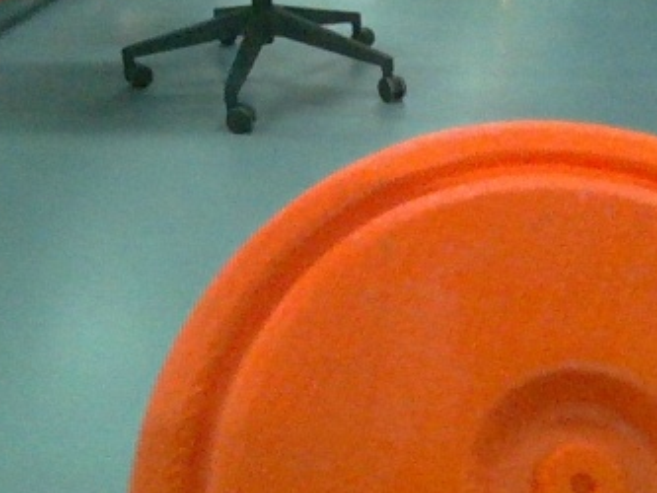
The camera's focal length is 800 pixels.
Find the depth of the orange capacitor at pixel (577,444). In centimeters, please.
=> 8.5 centimeters
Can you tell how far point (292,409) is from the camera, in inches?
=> 3.4 inches
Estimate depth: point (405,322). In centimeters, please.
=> 8.7 centimeters
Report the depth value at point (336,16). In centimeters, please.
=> 199.3 centimeters
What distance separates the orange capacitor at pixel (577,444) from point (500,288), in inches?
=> 0.8 inches
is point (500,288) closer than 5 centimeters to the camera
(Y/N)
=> N
